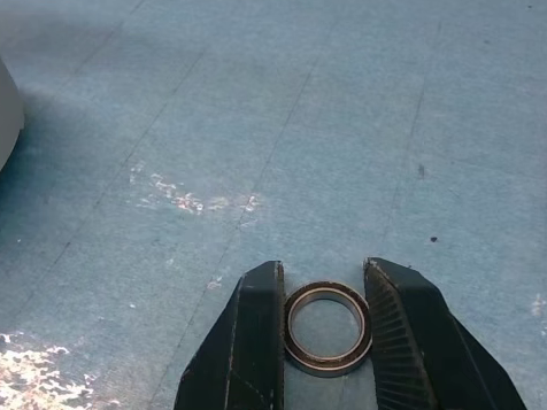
Q: Would you say the point at [254, 92] sits under 0.3 m away from the camera? Write 1 for yes and 0 for no.
A: 1
Q: Is the point at [190, 136] more in the foreground than the point at [434, 401]? Write 1 for yes and 0 for no.
A: 0
Q: Would the point at [236, 358] be more than 0.03 m from the camera in this shot? Write 1 for yes and 0 for no.
A: 1
Q: At what distance from the camera does the point at [338, 8] appear in m?
A: 0.183
Q: what is distance of the point at [452, 126] to the camera
Measure in m.
A: 0.140
Q: What is the Euclidean distance between the point at [434, 401] and the point at [190, 136] in m?
A: 0.104
Q: What's the camera depth reading for the point at [529, 222] in m?
A: 0.118
